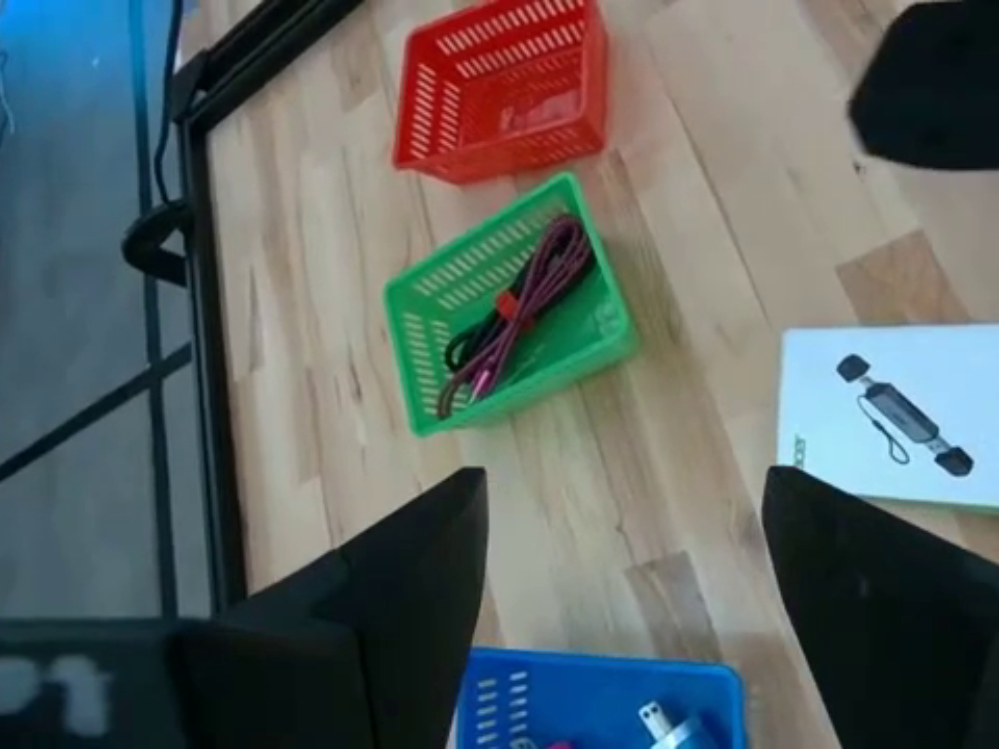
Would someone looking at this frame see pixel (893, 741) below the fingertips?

Yes

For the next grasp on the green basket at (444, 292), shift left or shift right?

left

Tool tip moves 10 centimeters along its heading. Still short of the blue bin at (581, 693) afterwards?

Yes

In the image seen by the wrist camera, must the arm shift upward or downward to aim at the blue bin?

down

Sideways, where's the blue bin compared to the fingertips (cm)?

left 0.5

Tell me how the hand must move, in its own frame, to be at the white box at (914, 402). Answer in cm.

right 15.4, then down 6.4, then forward 20.3

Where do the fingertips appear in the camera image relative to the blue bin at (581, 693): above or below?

Above

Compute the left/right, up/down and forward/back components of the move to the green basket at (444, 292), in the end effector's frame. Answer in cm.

left 9.8, then down 4.5, then forward 35.8

